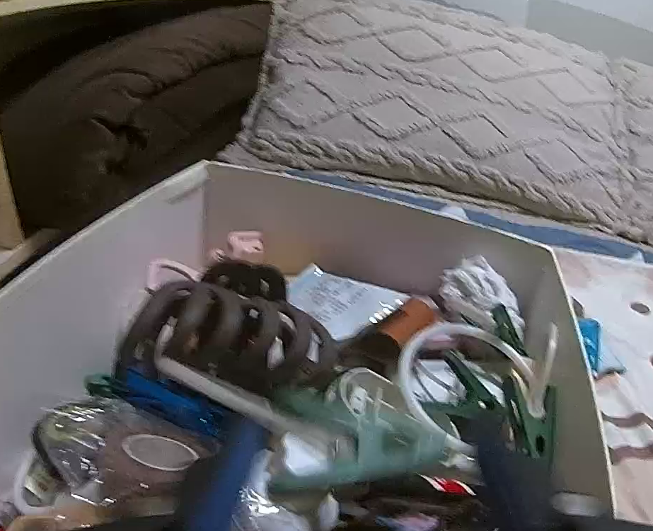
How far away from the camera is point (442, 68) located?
25.02 inches

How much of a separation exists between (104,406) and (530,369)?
9.07 inches

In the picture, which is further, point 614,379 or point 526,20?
point 526,20

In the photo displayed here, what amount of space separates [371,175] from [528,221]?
24.8 cm

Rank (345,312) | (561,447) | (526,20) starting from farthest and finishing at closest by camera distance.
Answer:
(526,20), (345,312), (561,447)

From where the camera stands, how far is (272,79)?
66.8 centimetres

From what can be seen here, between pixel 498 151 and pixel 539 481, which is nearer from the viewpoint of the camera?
pixel 539 481

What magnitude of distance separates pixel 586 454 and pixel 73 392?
258 mm

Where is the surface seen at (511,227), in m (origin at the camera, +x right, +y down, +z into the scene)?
(0.235, -0.052, 0.521)

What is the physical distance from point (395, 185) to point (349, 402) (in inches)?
19.99

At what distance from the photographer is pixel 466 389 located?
0.208 metres

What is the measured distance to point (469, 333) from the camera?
0.235 m

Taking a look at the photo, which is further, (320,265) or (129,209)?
(320,265)

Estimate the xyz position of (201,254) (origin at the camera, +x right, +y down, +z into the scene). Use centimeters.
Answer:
(-10.0, -1.0, 34.2)

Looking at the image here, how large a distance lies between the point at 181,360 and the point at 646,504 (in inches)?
11.64

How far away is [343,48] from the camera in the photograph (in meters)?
0.649

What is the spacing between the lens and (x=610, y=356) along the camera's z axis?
320mm

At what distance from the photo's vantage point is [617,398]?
28.5 cm

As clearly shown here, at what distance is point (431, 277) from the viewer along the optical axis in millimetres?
300

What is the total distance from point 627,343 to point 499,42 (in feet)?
1.817

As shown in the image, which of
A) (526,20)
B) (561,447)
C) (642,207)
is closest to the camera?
(561,447)

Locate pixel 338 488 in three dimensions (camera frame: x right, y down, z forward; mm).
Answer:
(3, 83, 147)

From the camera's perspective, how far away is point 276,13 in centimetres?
69.2
